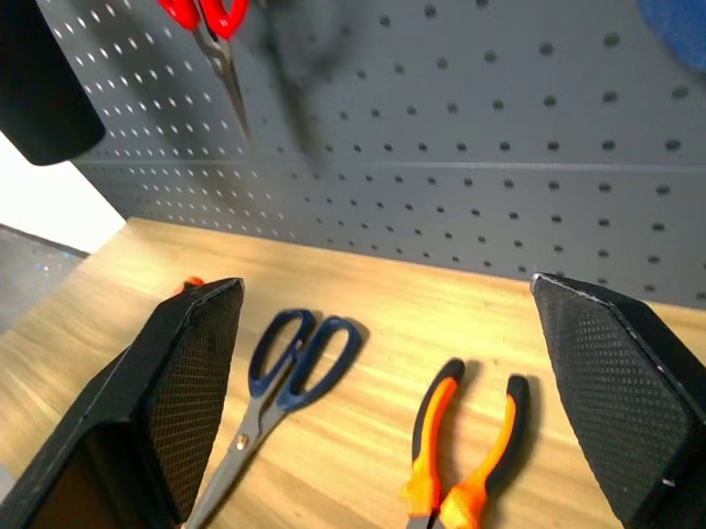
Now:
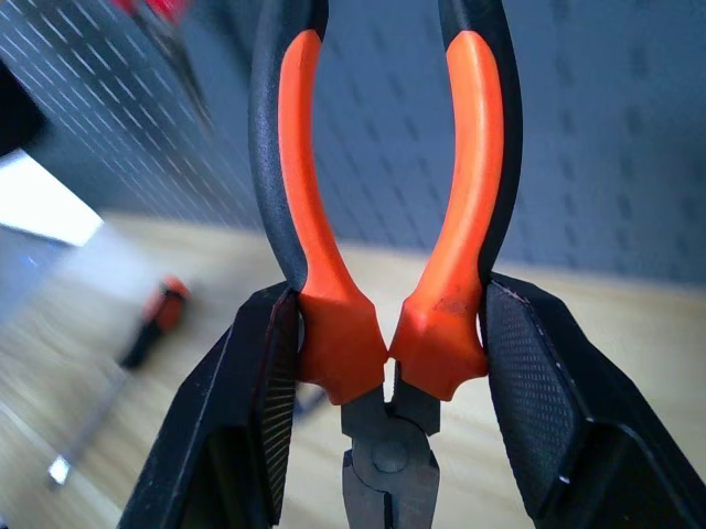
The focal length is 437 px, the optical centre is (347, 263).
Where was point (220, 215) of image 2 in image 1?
[243, 224]
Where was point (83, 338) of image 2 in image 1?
[105, 329]
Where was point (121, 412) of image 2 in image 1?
hidden
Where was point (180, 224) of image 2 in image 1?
[204, 231]
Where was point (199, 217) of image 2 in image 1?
[223, 226]
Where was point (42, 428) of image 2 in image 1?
[60, 406]
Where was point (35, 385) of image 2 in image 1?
[56, 368]
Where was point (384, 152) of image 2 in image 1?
[400, 169]
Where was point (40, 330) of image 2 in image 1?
[64, 320]
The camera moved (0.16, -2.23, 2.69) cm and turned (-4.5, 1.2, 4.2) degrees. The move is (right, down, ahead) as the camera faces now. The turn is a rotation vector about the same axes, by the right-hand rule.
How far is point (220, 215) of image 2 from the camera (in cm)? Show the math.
In image 1: (243, 224)
Lens distortion: small
Without the rotation = (243, 224) rotated by (4.5, -1.2, -4.2) degrees = (228, 197)
Shift in y = 197 - 215 = -18 px
Pixels from centre = 197 - 263 = -66 px
Depth = (focal length · move down - pixels from centre · move ahead) / shift = (437 · (-2.23) - (-66) · 2.69) / (-18) = (-974.51 - (-177.54)) / (-18) = -796.97 / (-18) = 44.3 cm
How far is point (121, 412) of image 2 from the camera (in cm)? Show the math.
In image 1: hidden, so can't triangulate
Estimated depth ≈ 33.8 cm
